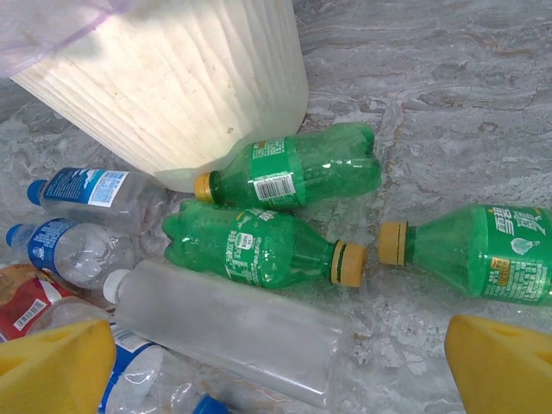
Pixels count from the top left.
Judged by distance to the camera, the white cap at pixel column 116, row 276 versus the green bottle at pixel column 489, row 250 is farther.
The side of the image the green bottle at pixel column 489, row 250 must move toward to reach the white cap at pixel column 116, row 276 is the left.
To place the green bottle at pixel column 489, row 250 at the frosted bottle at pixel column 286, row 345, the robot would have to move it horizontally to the left in the image.
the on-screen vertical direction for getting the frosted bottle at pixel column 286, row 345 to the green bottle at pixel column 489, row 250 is up
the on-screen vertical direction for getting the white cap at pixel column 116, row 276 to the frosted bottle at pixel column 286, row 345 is down
